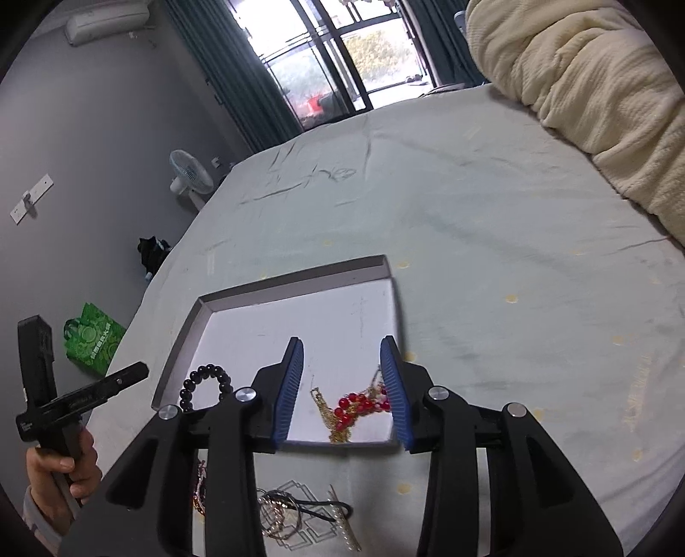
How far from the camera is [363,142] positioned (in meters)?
0.639

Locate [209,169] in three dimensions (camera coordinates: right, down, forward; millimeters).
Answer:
(-1112, -968, 1920)

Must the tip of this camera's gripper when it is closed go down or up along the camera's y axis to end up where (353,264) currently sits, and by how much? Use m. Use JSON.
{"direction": "up", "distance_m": 0.056}

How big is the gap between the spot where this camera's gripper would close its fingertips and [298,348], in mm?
29

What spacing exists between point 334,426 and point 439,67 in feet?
7.814

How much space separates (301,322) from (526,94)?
0.720 meters

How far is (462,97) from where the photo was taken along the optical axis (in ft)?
2.005

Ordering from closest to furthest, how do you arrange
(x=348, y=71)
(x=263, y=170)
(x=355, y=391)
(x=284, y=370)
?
(x=284, y=370)
(x=355, y=391)
(x=263, y=170)
(x=348, y=71)

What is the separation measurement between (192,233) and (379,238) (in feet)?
2.035

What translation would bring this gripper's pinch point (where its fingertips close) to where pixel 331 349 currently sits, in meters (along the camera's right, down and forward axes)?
(-0.010, 0.032, 0.132)

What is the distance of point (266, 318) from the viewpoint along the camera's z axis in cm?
32.9

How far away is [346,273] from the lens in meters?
0.301

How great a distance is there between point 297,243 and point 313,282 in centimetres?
12.5

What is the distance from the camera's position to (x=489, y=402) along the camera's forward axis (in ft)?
0.547

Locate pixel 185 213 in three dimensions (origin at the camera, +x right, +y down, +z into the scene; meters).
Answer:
(-1.138, -0.504, 1.666)

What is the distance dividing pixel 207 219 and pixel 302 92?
2159mm

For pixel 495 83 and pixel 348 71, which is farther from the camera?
pixel 348 71

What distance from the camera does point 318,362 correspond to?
0.256 m

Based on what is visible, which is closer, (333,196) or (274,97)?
(333,196)

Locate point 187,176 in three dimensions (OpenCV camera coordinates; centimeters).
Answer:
(-100.4, -69.8, 143.5)

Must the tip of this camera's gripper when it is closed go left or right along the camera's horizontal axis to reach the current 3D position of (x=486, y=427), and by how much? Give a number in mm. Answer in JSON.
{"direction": "right", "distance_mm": 43}

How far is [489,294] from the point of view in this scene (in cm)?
22.6

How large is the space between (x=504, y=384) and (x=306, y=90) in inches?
107.90

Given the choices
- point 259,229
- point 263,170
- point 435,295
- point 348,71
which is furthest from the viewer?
point 348,71

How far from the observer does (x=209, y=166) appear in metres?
1.917

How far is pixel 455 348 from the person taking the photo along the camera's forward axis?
0.209 meters
